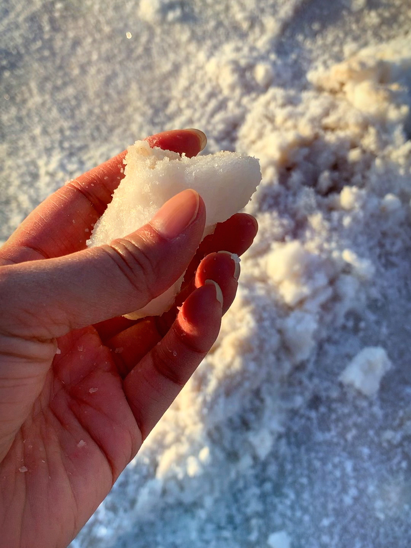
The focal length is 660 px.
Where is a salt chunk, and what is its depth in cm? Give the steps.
Pixel: (168, 182)
Endpoints: (89, 246), (246, 155)
Size in pixels = √((246 − 89)² + (246 − 155)²) = 181 px
Physical size ≈ 5.2 cm
Depth = focal length × physical size ÷ size in pixels = 660 × 5.2 ÷ 181 = 19.0 cm
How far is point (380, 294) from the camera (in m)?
0.240
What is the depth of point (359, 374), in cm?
22.5
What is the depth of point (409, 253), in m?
0.247
